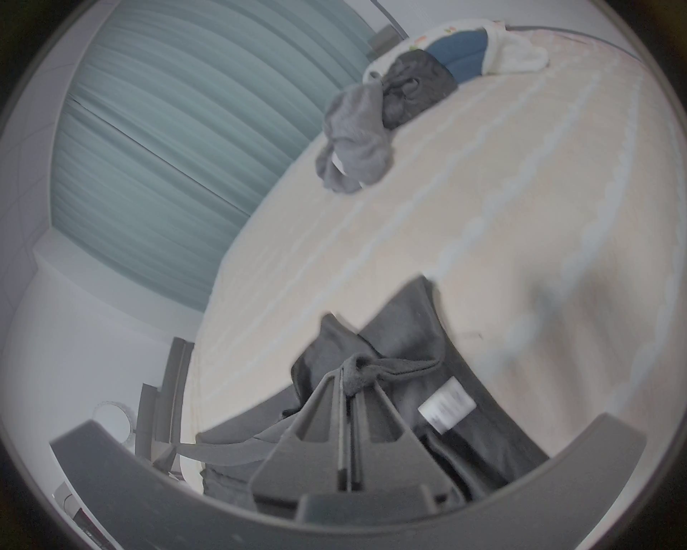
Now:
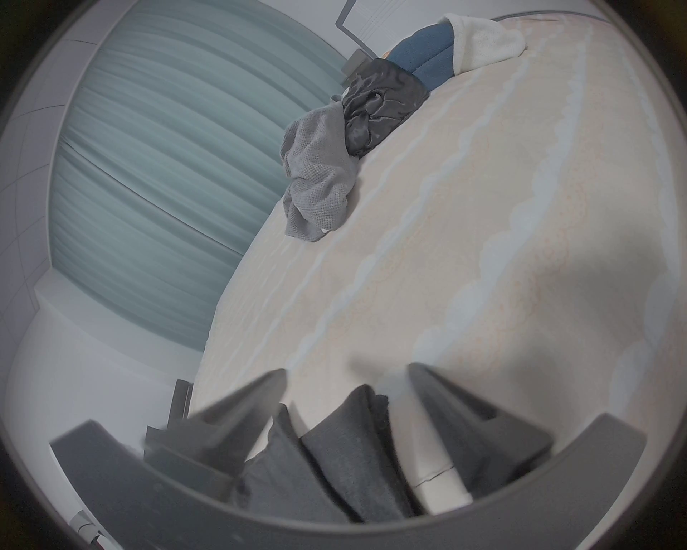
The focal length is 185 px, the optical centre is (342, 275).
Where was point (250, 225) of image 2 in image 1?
[259, 185]
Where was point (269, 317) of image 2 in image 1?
[303, 255]
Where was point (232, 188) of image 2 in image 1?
[245, 147]
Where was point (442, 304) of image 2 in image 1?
[459, 228]
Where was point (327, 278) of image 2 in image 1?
[369, 218]
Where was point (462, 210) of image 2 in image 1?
[474, 178]
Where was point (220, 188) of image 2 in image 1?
[232, 147]
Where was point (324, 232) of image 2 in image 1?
[361, 186]
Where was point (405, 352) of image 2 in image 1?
[436, 256]
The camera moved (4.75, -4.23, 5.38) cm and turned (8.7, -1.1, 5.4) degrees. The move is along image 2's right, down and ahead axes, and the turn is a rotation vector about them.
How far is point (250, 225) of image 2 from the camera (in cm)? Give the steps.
Match in image 1: (259, 185)
Lens distortion: too large to triangulate
Estimated depth: about 134.7 cm
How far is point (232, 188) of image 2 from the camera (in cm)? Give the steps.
Match in image 1: (245, 147)
Lens distortion: too large to triangulate
Estimated depth: about 115.8 cm
